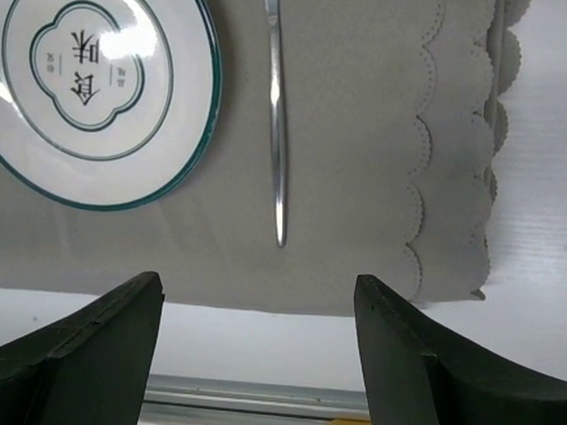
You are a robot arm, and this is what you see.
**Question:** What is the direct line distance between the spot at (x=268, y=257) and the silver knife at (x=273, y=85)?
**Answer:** 10.9 cm.

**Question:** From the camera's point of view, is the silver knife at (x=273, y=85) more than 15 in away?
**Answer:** No.

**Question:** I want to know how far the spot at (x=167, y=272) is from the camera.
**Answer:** 34.5 cm.

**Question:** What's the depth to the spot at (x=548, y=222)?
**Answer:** 30.0 cm.

